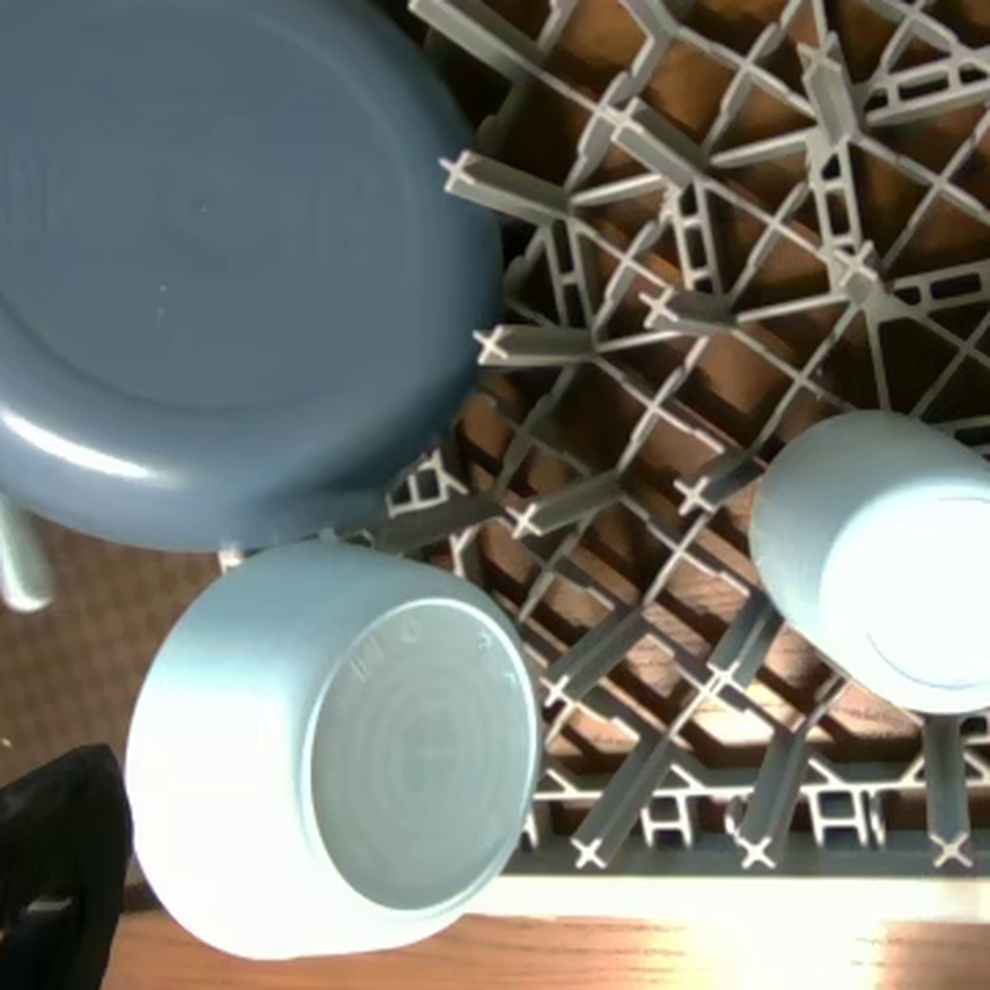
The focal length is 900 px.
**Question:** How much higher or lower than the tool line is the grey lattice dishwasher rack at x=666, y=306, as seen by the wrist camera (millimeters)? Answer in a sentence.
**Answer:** To bring the jaws onto the grey lattice dishwasher rack at x=666, y=306 vertically in the wrist view, the gripper should travel 11 mm up.

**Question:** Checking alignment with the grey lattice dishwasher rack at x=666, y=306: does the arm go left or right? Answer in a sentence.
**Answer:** For alignment with the grey lattice dishwasher rack at x=666, y=306, the direction of travel is right.

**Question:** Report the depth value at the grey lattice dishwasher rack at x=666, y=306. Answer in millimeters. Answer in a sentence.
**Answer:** The grey lattice dishwasher rack at x=666, y=306 appears at a camera distance of 266 mm.

